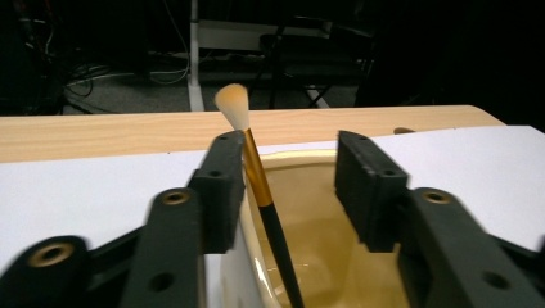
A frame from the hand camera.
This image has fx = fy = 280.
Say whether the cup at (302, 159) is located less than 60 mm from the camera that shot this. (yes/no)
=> No.
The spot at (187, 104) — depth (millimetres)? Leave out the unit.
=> 1503
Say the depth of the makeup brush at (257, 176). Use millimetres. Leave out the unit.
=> 112
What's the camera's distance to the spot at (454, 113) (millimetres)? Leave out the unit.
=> 510
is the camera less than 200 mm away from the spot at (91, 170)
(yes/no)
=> No.
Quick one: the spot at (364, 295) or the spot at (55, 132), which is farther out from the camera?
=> spot at (55, 132)
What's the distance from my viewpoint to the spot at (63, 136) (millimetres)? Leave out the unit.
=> 301
